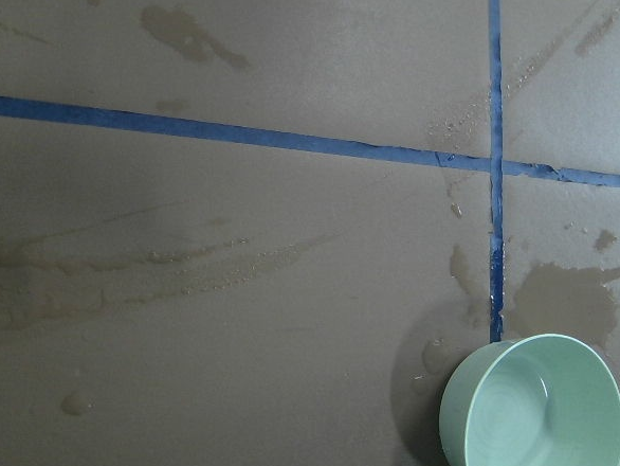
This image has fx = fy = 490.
Camera-to-pixel (106, 399) range?
(A) 406 millimeters
(B) 255 millimeters
(C) 161 millimeters
(B) 255 millimeters

Length of the straight line joining pixel (276, 216) and pixel (106, 399)?
(A) 134 millimeters
(B) 62 millimeters
(A) 134 millimeters

Which is closest to the camera between pixel (276, 216) and pixel (71, 320)?
(A) pixel (71, 320)
(B) pixel (276, 216)
(A) pixel (71, 320)

depth from camera for pixel (416, 179)
(A) 155 millimeters
(B) 74 millimeters
(C) 323 millimeters
(D) 35 millimeters
(C) 323 millimeters

Tell me how far into the scene pixel (105, 414) sits, measured from the camera.
(A) 255 millimeters
(B) 149 millimeters
(A) 255 millimeters

Using depth, how far is pixel (563, 360) from pixel (105, 414)?
(A) 480 millimeters
(B) 278 millimeters
(C) 827 millimeters
(D) 161 millimeters
(B) 278 millimeters

In this image, is pixel (335, 276) over 700 millimeters away from the camera?
(A) No
(B) Yes
(A) No

